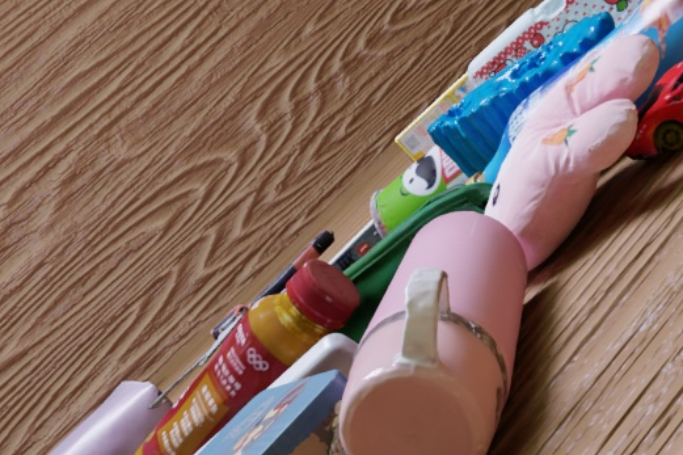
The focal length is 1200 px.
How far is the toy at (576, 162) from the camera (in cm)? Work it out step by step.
Edges: (643, 34), (511, 234)
True span ≈ 13.0 cm
Span in pixels = √((643 − 511)² + (234 − 34)²) = 240 px
Depth = focal length × true span ÷ span in pixels = 1200 × 13.0 ÷ 240 = 65.0 cm
